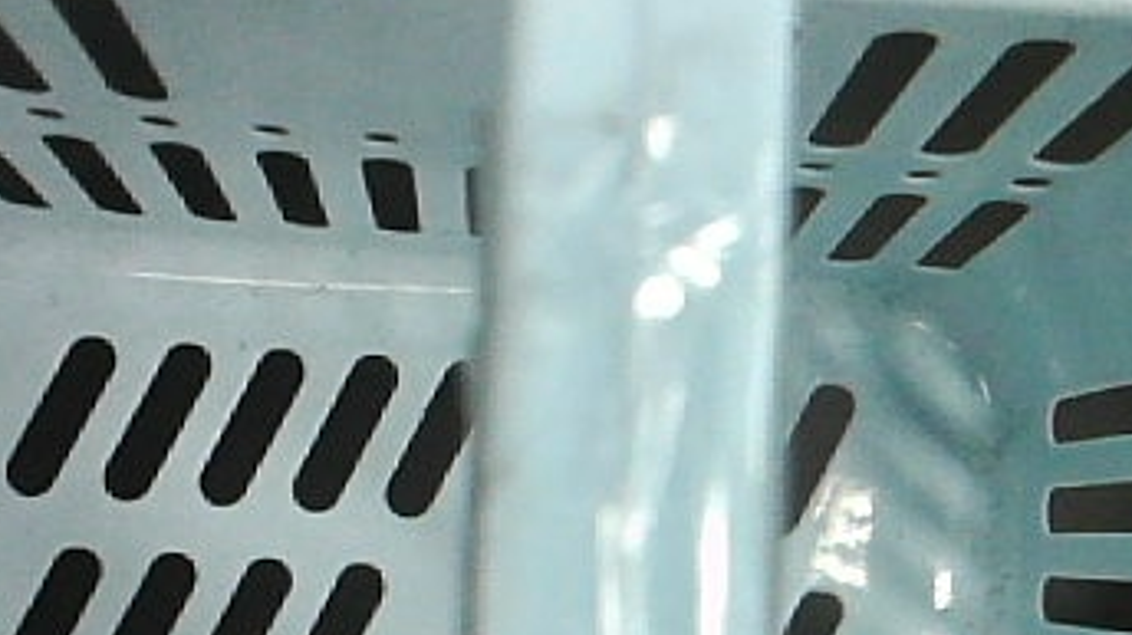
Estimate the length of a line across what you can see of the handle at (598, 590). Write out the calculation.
True size: about 1.4 cm
Edge pixels: (474, 587), (770, 595)
Size in the image = sqrt((770 - 474)^2 + (595 - 587)^2) = 296 px
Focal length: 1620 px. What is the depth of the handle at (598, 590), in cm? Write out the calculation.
Depth = focal length * true size / size in the image = 1620 * 1.4 / 296 = 7.7 cm
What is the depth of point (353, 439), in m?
0.31
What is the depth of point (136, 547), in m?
0.31
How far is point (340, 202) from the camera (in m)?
0.27
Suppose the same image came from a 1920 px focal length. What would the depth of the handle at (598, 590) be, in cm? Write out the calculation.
Depth = focal length * true size / size in the image = 1920 * 1.4 / 296 = 9.1 cm
